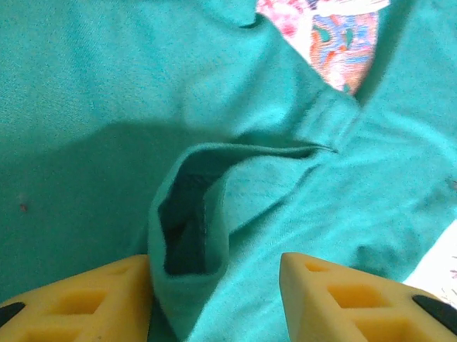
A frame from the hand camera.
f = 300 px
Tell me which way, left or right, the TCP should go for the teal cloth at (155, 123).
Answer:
left
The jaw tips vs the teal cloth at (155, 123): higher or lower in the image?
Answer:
lower
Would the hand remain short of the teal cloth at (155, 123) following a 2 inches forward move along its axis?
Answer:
no
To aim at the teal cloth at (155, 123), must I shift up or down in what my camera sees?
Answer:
up
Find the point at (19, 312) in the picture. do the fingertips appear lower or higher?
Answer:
higher
